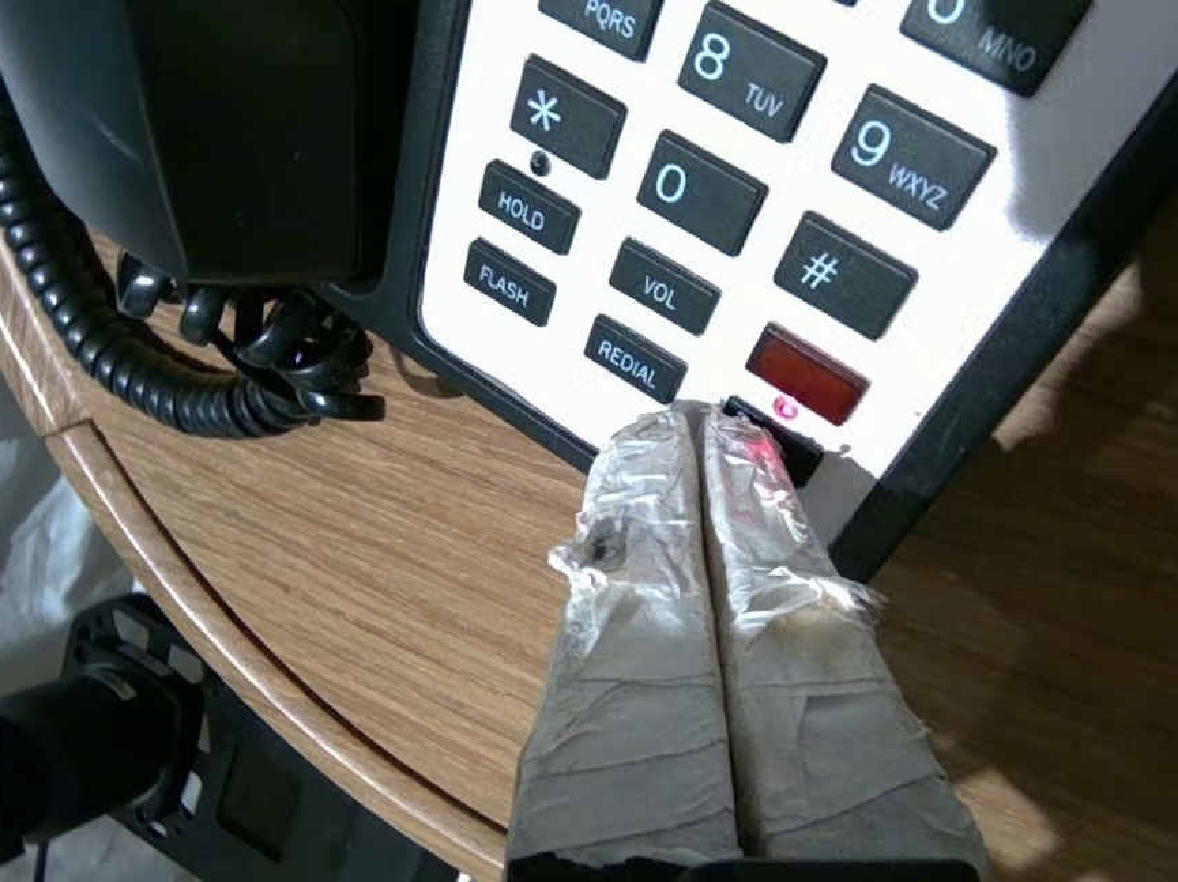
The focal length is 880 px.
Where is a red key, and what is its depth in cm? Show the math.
Location: (805, 376)
Endpoints: (756, 344), (855, 405)
Apparent size = √((855 − 756)² + (405 − 344)²) = 116 px
Actual size ≈ 1.4 cm
Depth = focal length × actual size / apparent size = 880 × 1.4 / 116 = 10.6 cm
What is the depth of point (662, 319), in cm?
11.5
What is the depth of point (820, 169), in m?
0.10
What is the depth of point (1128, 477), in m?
0.12
